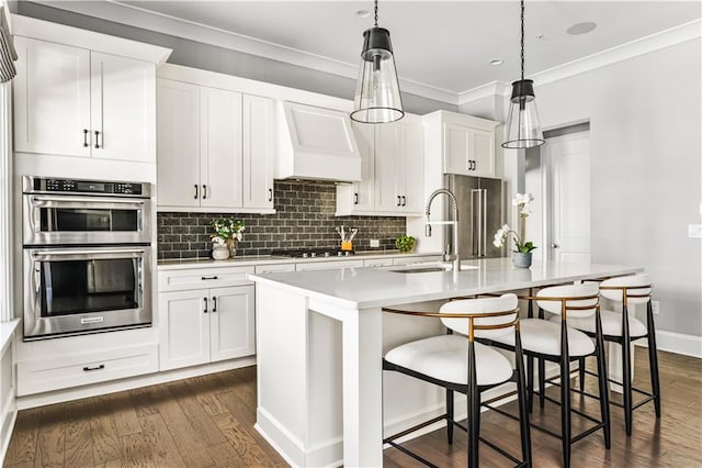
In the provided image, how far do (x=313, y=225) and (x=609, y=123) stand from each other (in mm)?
3288

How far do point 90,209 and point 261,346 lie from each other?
1597mm

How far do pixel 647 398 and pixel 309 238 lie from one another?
3.17 m

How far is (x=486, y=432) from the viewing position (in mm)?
2451

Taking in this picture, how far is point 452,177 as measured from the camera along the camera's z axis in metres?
5.00

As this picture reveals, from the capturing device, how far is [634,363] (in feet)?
11.9

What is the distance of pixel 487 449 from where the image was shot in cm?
227

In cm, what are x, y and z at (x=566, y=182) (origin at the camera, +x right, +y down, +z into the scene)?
(278, -66, 562)

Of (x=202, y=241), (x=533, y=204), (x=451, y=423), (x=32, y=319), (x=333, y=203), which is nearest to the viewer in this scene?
(x=451, y=423)

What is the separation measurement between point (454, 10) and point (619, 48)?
1.99m

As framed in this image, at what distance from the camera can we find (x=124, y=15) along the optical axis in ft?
11.8

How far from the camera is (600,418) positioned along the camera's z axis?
260cm

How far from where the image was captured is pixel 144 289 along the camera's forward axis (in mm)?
3176

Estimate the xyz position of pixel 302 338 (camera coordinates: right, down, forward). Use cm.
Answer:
(-23, 49, 205)

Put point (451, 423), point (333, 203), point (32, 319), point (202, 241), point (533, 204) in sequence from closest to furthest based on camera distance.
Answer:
point (451, 423), point (32, 319), point (202, 241), point (333, 203), point (533, 204)

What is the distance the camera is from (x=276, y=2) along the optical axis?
3492 millimetres

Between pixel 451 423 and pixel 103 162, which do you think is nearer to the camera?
pixel 451 423

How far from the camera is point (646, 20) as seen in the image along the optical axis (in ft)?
12.6

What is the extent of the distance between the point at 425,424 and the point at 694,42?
4.20 m

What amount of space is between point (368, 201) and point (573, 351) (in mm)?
2868

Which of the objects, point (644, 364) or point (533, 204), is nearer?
point (644, 364)

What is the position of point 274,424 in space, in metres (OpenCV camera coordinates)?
(-0.40, 1.01, 2.31)

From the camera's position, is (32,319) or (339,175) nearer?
(32,319)
